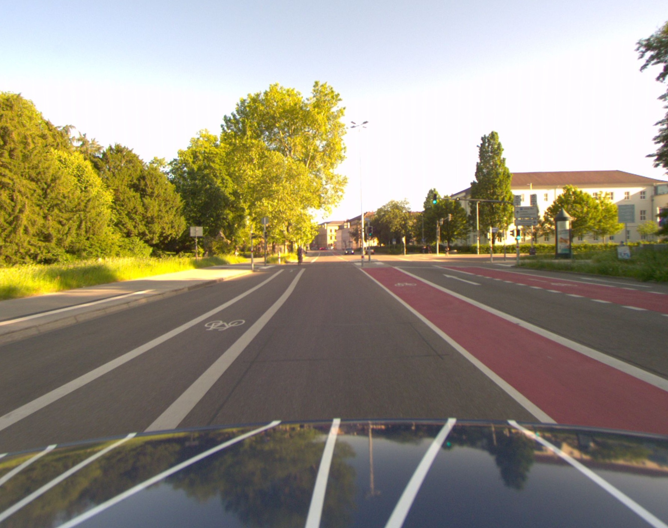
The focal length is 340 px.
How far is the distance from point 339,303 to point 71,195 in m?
35.2

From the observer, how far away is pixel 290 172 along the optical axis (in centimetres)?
4435

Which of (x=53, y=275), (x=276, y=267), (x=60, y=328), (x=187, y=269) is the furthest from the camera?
(x=276, y=267)

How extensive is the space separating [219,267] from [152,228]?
2007 cm

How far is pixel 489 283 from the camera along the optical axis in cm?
1391

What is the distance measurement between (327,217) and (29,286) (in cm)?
4942

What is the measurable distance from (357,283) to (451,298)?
5.41 meters

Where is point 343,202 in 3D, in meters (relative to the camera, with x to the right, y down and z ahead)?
(1.72, -11.03, 60.19)

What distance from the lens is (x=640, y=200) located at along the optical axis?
6881cm

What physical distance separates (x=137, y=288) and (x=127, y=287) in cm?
80

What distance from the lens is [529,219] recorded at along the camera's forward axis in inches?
1087

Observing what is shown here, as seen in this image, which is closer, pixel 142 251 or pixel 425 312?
pixel 425 312

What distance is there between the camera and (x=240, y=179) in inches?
2081

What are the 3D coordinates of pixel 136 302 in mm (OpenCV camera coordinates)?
(-6172, 1191, 10789)

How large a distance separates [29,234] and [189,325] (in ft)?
112

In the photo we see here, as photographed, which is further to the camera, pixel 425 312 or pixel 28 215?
pixel 28 215

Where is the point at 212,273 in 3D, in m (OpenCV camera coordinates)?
(-7.76, 0.60, 21.94)

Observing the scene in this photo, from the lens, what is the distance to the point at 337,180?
55.5 m

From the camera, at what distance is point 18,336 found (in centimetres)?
675

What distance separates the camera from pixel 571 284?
46.5 ft

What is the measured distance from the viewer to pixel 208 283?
16.3 m

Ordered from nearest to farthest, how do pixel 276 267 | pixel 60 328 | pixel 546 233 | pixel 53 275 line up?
pixel 60 328
pixel 53 275
pixel 276 267
pixel 546 233
